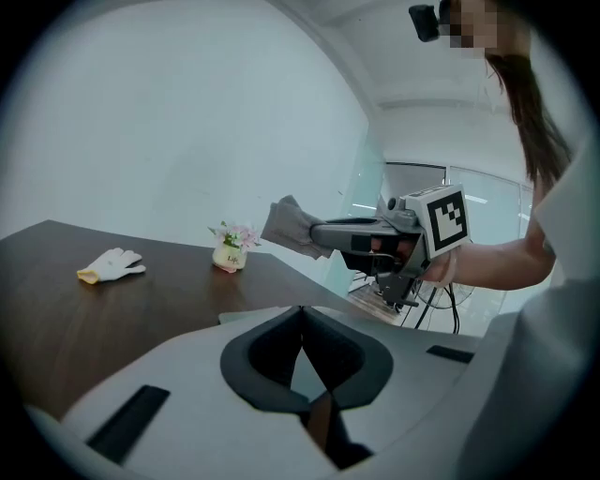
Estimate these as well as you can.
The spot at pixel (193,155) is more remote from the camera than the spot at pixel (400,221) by 33.0 centimeters.
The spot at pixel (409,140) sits 169.8 centimeters from the camera.
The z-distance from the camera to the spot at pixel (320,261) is 133.8 centimeters.
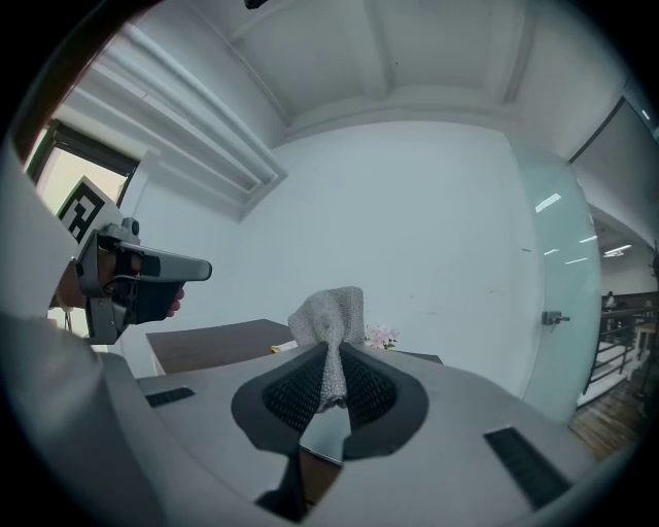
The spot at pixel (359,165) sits 112.3 centimeters from the camera.
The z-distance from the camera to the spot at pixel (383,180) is 103.1 centimeters.
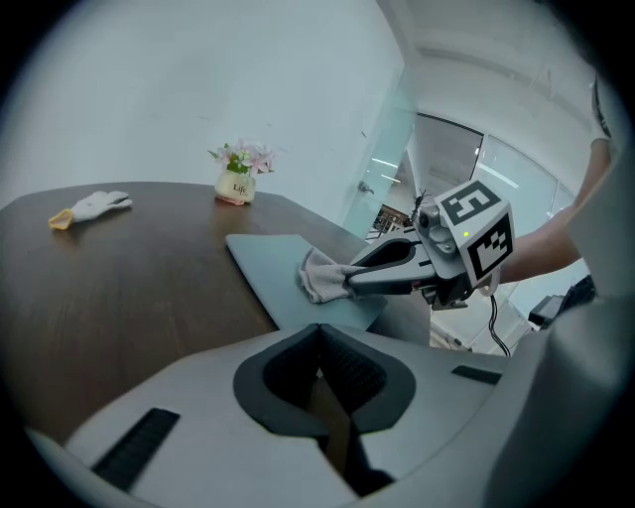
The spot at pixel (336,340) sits 8.5 centimeters from the camera.
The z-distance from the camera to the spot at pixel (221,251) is 20.0 centimeters.
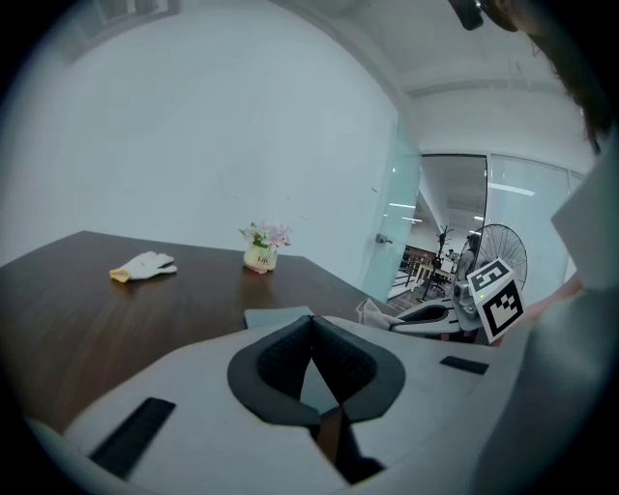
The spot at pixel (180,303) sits 23.7 centimeters from the camera.
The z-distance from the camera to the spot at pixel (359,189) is 111.0 centimeters.
